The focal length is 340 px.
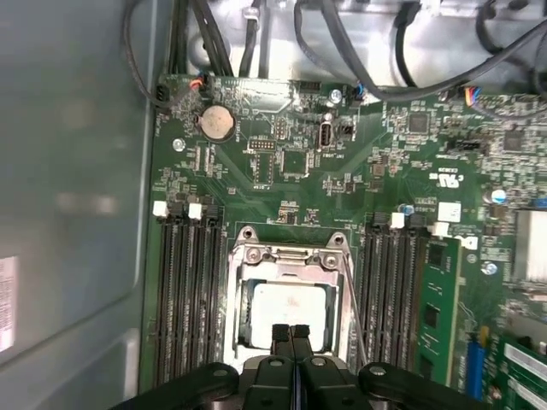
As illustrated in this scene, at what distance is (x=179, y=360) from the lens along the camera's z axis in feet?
0.683

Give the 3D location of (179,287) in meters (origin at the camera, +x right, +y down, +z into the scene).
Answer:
(-0.056, 0.048, 0.209)

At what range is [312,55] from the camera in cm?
22.1

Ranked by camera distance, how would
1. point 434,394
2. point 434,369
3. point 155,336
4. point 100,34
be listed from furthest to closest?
point 155,336, point 434,369, point 100,34, point 434,394

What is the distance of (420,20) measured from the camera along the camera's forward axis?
219 mm

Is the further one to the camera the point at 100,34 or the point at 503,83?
the point at 503,83

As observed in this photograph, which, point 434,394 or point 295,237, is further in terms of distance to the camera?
point 295,237

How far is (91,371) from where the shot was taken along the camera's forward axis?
16.2 cm

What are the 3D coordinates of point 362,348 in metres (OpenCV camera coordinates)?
(0.056, 0.085, 0.205)

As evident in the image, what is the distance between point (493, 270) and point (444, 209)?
0.047 metres

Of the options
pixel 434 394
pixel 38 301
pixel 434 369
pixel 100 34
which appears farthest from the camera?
pixel 434 369

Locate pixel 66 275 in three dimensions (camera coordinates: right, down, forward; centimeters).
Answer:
(-8.3, 2.7, 13.6)

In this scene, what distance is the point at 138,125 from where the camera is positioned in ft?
0.636

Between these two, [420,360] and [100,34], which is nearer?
[100,34]

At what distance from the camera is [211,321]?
0.209 m

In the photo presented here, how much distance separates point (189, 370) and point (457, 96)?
229 millimetres

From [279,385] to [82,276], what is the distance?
0.336 feet

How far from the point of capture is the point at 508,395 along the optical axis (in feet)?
0.569

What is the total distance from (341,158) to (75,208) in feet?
0.474

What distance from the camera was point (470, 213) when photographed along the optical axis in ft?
0.673

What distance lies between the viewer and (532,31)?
18.4 cm

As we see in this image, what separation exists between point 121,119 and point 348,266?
5.86 inches
